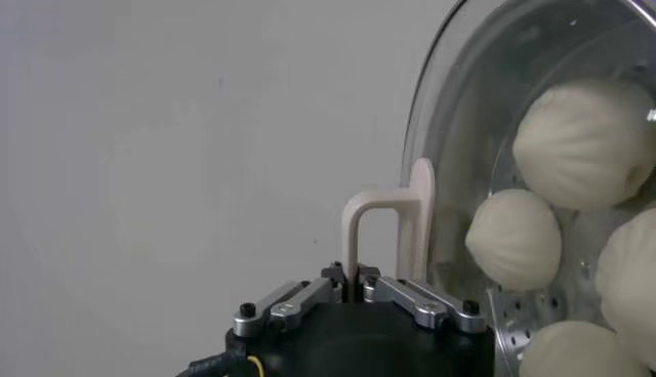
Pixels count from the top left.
Estimate the depth separation of point <353, 80> relative to point <602, 231>. No need to be exact. Write numbers in words.
Ten inches
Estimate the depth separation of point <125, 254> relative to point <540, 283>. No need to be exact. Write numbers in words.
Ten inches
Estimate the depth separation of point <165, 281> relative to point <542, 275>. No need to be exact. Write numbers in words.
Eleven inches
What depth does the camera see point <49, 110> at? No need to be exact. Write numbers in words.
Eighteen inches
